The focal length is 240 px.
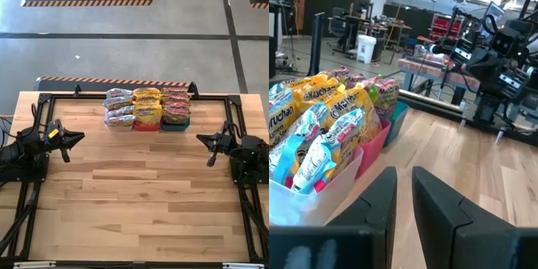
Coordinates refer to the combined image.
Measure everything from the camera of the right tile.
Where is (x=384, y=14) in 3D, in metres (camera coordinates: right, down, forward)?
(-0.412, -2.534, 5.103)

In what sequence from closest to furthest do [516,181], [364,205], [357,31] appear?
[364,205] → [516,181] → [357,31]

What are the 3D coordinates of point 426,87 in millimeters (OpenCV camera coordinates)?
(267, -564, 2968)

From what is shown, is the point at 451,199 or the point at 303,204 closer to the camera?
the point at 451,199

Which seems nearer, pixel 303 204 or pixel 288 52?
pixel 303 204

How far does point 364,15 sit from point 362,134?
541.4 centimetres

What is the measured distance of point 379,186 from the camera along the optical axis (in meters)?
0.082

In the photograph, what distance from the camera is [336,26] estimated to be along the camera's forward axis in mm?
5106

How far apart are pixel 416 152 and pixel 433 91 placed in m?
2.629

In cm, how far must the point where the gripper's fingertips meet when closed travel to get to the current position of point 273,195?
18.5

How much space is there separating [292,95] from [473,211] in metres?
0.322

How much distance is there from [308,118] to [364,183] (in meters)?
0.137

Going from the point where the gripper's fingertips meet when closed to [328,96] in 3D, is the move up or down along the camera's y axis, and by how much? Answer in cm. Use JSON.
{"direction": "up", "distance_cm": 7.9}

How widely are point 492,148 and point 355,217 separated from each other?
60.5 centimetres

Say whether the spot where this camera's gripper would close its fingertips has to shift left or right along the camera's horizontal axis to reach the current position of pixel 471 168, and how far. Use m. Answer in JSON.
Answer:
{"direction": "right", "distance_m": 0.133}

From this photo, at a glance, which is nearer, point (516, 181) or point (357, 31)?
point (516, 181)

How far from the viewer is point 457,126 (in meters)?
0.709

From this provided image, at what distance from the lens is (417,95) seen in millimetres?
855

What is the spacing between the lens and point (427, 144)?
1.823 ft

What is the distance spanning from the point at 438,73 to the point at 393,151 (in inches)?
53.30

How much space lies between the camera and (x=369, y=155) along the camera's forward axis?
1.264ft

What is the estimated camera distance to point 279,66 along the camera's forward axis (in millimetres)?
3683

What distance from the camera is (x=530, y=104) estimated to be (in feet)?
9.276

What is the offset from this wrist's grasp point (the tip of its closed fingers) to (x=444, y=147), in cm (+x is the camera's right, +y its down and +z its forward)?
(9.1, 1.0, 44.9)

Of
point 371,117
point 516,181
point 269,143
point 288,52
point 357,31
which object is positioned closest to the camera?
point 269,143

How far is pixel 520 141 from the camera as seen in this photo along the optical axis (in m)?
0.714

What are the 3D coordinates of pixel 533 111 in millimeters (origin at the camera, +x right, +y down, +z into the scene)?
(1448, -255, 2831)
